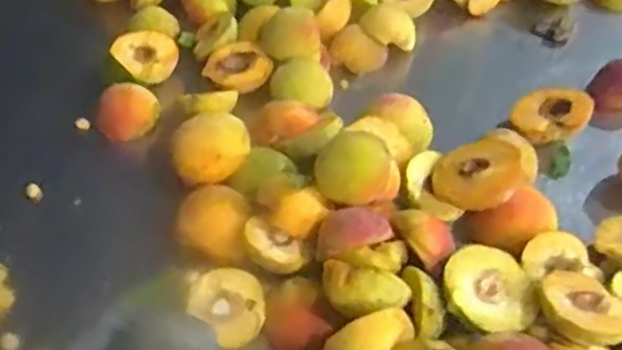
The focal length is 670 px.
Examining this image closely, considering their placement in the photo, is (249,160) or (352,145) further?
(249,160)

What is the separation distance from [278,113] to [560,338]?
0.918 ft

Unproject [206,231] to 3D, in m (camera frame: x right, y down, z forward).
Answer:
(-0.083, 0.045, 0.529)

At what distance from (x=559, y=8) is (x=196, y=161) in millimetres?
424

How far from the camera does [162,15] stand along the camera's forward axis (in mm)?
685

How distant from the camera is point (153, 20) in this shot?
68.3 centimetres

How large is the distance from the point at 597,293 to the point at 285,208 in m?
0.22

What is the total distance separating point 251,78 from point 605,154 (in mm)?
329

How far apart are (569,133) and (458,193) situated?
145mm

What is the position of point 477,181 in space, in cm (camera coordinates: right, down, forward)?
(12.6, 0.5, 52.3)

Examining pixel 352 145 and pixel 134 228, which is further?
pixel 134 228

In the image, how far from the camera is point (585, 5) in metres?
0.75

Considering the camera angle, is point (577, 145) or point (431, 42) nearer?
point (577, 145)

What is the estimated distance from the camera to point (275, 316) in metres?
0.49

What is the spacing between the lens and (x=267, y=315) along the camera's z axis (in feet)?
1.60

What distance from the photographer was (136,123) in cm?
61.9

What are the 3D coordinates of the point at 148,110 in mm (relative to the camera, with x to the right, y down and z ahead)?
(-156, -62, 628)

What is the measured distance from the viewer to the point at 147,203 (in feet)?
2.17

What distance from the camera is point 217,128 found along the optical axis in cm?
57.0

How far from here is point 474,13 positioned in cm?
74.0

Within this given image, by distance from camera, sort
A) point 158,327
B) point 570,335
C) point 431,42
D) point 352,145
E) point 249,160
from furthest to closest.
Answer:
point 431,42 > point 249,160 > point 352,145 > point 570,335 > point 158,327

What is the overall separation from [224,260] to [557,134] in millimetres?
312

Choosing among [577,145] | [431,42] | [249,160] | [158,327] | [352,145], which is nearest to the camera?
[158,327]
